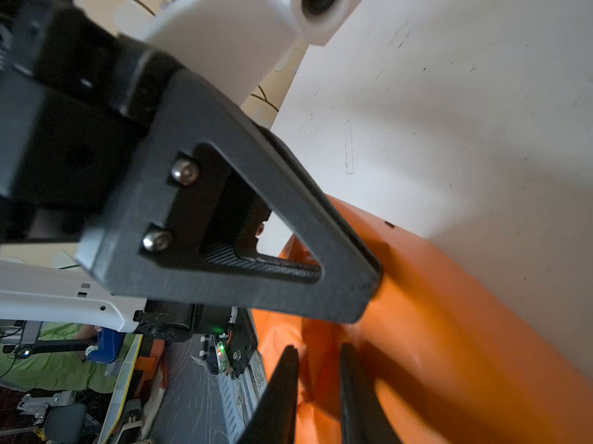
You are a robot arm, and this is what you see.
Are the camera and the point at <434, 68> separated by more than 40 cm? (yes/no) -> No.
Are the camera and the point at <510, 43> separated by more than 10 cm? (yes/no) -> Yes.
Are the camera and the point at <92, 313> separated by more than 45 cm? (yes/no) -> No.
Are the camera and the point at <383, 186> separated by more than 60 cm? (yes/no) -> No.
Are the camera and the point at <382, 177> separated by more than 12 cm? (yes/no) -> Yes.
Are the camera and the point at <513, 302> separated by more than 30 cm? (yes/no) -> No.
